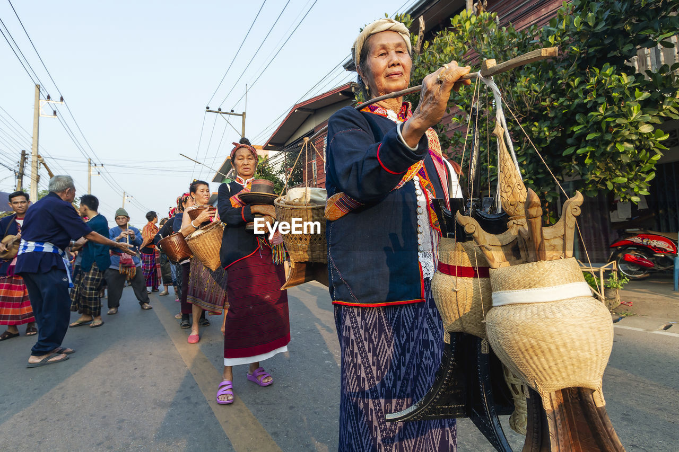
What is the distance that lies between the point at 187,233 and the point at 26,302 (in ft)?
9.69

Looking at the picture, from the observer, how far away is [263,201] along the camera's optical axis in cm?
308

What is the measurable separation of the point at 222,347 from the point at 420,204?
152 inches

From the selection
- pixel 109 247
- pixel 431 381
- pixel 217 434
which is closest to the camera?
pixel 431 381

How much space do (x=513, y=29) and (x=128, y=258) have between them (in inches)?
286

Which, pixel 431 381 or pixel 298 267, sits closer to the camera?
pixel 431 381

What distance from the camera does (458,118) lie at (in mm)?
2535

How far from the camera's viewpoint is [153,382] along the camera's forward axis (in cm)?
347

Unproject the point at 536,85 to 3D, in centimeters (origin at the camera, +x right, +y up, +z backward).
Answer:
(230, 164, -445)

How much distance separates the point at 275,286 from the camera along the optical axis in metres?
3.40

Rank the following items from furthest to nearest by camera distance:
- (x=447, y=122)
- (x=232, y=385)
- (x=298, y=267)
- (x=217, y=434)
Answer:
(x=447, y=122), (x=232, y=385), (x=217, y=434), (x=298, y=267)

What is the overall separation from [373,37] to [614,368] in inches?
141

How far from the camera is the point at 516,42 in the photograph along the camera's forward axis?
17.5ft

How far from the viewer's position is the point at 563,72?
4.30 metres

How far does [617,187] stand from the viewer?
4.26 meters

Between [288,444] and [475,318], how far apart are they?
1872 millimetres

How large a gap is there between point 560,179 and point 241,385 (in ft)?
16.2

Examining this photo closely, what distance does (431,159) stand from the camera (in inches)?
60.2

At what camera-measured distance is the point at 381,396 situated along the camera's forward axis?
4.48ft

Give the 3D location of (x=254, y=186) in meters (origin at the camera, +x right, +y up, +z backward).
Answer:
(-0.69, 0.33, -3.12)

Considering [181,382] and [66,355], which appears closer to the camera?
[181,382]

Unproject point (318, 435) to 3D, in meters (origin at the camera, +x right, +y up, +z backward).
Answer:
(-0.14, -1.35, -2.46)
